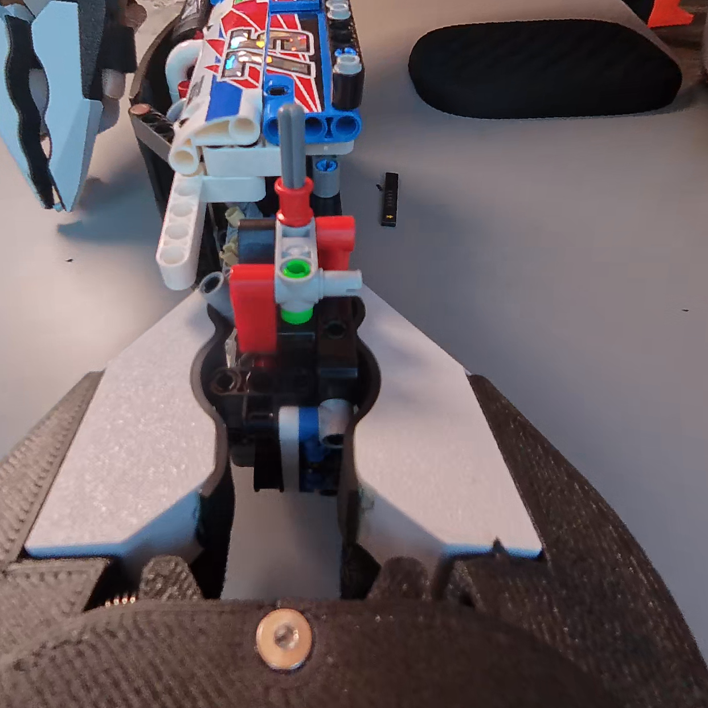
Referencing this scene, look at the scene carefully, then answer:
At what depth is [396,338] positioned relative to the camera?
108mm

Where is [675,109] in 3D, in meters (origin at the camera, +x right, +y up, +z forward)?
(0.221, 0.175, 0.351)

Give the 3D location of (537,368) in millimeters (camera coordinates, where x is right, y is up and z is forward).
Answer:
(76, -5, 214)

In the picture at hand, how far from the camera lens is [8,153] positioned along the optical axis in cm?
28.0

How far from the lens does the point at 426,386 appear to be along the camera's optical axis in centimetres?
9.5

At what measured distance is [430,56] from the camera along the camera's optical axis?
34.9cm

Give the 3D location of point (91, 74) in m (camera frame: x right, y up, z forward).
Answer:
(-0.129, 0.138, 0.199)

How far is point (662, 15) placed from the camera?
2272mm

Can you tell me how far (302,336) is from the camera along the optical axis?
9.4cm

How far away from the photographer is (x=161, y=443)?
7.5 cm

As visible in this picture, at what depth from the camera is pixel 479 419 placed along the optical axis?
89 millimetres

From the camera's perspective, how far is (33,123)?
0.22 metres

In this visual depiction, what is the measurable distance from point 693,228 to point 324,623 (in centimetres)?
30.4
